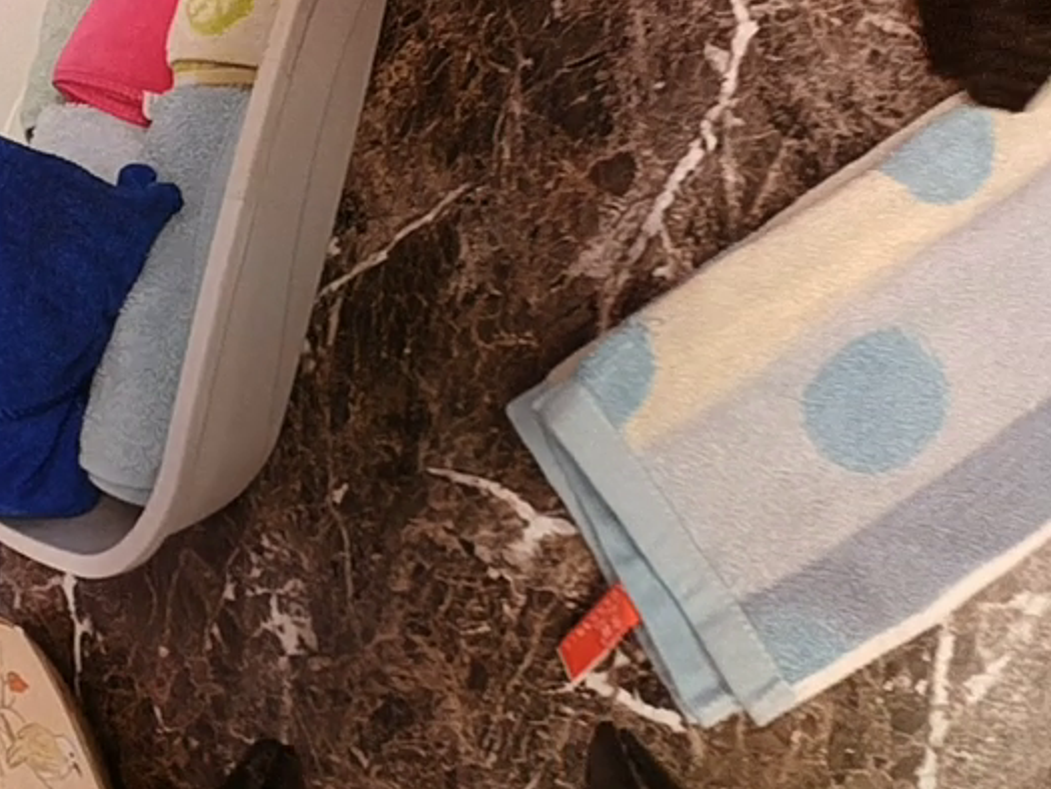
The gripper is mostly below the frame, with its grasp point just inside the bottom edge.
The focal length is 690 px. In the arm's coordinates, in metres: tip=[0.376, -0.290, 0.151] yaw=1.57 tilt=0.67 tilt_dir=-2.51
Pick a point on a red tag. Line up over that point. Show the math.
Red tag: at (613, 615)
Going straight down, the gripper lands at: (611, 611)
Offset right in the image ≈ 0.001 m
Offset up in the image ≈ -0.002 m
Image right, in the arm's axes = (cos(yaw), sin(yaw)) = (cos(1.57), sin(1.57)) = (0.001, 1.000)
Image up, in the arm's axes = (-sin(yaw), cos(yaw)) = (-1.000, 0.001)
Move = offset right × image right + offset up × image up = 0.001 × (0.001, 1.000) + (-0.002) × (-1.000, 0.001) = (0.002, 0.001) m
Goal = tip + move = (0.376, -0.290) + (0.002, 0.001) = (0.378, -0.289) m
Distance to move = √(0.002² + 0.001²) = 0.002 m
Lined up before moving (within 0.02 m)? 0.002 < 0.02, so yes
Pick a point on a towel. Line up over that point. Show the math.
Towel: at (43, 245)
Going straight down, the gripper lands at: (611, 611)
Offset right in the image ≈ -0.162 m
Offset up in the image ≈ 0.122 m
Image right, in the arm's axes = (cos(yaw), sin(yaw)) = (cos(1.57), sin(1.57)) = (0.001, 1.000)
Image up, in the arm's axes = (-sin(yaw), cos(yaw)) = (-1.000, 0.001)
Move = offset right × image right + offset up × image up = -0.162 × (0.001, 1.000) + 0.122 × (-1.000, 0.001) = (-0.122, -0.162) m
Goal = tip + move = (0.376, -0.290) + (-0.122, -0.162) = (0.254, -0.452) m
Distance to move = √((-0.122)² + (-0.162)²) = 0.203 m
Lined up before moving (within 0.02 m)? 0.203 ≥ 0.02, so no
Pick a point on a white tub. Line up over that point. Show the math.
White tub: at (315, 71)
Going straight down, the gripper lands at: (611, 611)
Offset right in the image ≈ -0.079 m
Offset up in the image ≈ 0.181 m
Image right, in the arm's axes = (cos(yaw), sin(yaw)) = (cos(1.57), sin(1.57)) = (0.001, 1.000)
Image up, in the arm's axes = (-sin(yaw), cos(yaw)) = (-1.000, 0.001)
Move = offset right × image right + offset up × image up = -0.079 × (0.001, 1.000) + 0.181 × (-1.000, 0.001) = (-0.181, -0.079) m
Goal = tip + move = (0.376, -0.290) + (-0.181, -0.079) = (0.195, -0.369) m
Distance to move = √((-0.181)² + (-0.079)²) = 0.197 m
Lined up before moving (within 0.02 m)? 0.197 ≥ 0.02, so no
